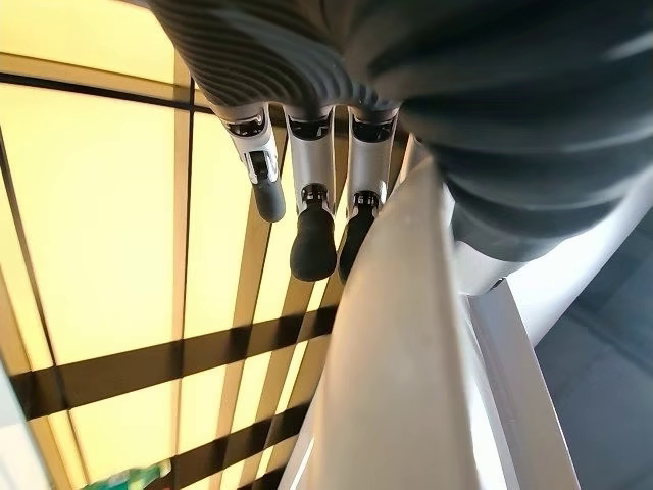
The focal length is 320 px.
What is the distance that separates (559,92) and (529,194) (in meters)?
0.02

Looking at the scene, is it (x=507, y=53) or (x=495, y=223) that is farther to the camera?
(x=495, y=223)

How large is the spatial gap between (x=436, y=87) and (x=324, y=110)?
0.174ft

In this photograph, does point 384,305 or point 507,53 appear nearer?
point 507,53

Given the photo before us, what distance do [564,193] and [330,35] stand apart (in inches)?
2.38

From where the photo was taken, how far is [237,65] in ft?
0.28

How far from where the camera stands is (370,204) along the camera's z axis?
0.471 feet

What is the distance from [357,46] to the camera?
66 millimetres

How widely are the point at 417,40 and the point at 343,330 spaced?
6.4cm

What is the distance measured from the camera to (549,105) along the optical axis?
5.5 centimetres

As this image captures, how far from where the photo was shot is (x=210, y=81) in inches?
3.69

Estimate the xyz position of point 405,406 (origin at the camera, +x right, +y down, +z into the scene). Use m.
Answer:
(0.014, 0.028, 0.062)

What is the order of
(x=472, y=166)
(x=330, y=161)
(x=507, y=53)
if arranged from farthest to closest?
(x=330, y=161) → (x=472, y=166) → (x=507, y=53)

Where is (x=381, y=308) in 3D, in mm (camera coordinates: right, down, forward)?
(11, 11, 74)

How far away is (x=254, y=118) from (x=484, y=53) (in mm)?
87

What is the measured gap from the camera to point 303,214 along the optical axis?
14.4 cm

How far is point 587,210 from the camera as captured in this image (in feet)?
0.23

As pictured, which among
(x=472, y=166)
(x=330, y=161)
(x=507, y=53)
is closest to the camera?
(x=507, y=53)

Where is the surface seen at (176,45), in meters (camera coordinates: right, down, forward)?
(-0.043, -0.059, 0.087)

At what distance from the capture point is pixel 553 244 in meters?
0.09

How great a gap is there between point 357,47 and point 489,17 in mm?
26

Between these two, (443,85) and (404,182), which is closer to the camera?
(443,85)

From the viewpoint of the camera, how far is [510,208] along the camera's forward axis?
7.8 cm
